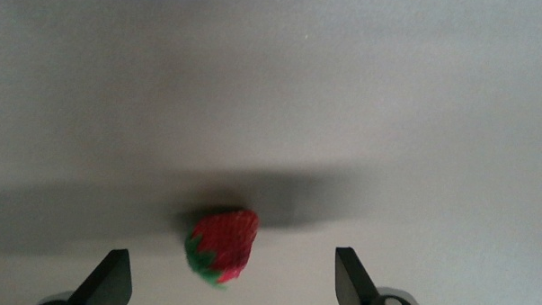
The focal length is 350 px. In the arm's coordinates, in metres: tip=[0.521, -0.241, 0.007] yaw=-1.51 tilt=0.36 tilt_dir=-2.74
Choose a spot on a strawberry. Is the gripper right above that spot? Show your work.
Strawberry: at (219, 244)
Where the gripper would land: (233, 255)
Offset right in the image ≈ -0.006 m
Offset up in the image ≈ 0.015 m
Image right, in the arm's axes = (cos(yaw), sin(yaw)) = (cos(-1.51), sin(-1.51)) = (0.061, -0.998)
Image up, in the arm's axes = (-sin(yaw), cos(yaw)) = (0.998, 0.061)
Move = offset right × image right + offset up × image up = -0.006 × (0.061, -0.998) + 0.015 × (0.998, 0.061) = (0.015, 0.007) m
Target = tip + move = (0.521, -0.241) + (0.015, 0.007) = (0.536, -0.234) m
Distance to move = √(0.015² + 0.007²) = 0.017 m
Lined up (within 0.02 m)? 0.017 < 0.02, so yes
